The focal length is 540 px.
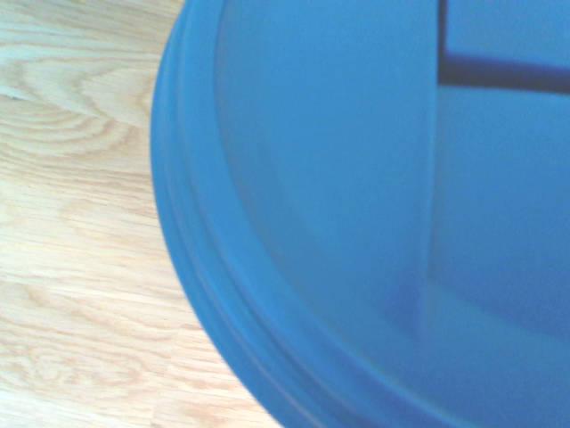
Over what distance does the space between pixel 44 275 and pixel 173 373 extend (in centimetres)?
8.4

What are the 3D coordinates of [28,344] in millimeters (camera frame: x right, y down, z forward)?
(-128, 67, 271)

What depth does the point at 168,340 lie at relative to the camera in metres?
0.28

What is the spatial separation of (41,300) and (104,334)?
3.7 centimetres

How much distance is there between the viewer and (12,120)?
309 millimetres

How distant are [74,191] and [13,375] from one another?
0.10 meters

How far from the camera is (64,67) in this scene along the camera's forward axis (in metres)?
0.32

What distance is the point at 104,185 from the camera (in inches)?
11.81

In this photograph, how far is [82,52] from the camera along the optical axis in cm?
32.6

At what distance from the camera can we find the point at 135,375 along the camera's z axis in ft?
0.89

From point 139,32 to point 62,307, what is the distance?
169 millimetres

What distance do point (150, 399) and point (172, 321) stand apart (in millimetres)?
39

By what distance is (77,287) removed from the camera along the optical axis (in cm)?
28.1

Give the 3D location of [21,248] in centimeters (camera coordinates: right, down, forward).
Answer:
(-13.9, 2.1, 28.6)

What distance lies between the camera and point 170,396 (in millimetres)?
267

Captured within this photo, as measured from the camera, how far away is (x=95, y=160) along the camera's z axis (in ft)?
1.00

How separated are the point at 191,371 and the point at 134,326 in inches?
1.46

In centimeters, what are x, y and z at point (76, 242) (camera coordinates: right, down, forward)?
(-11.2, 1.8, 28.9)
